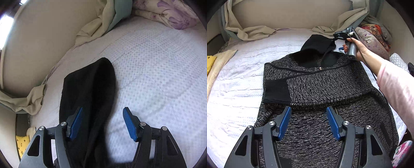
Of the black-and-grey knit hooded jacket at x=323, y=88 and the black cuff at x=277, y=92, which is a longer way from the camera?
=> the black-and-grey knit hooded jacket
Of point x=289, y=124 and point x=274, y=126, which is a longer way from the camera?
=> point x=289, y=124
Of point x=249, y=90 and point x=344, y=45, which is a longer way from the camera?
=> point x=344, y=45
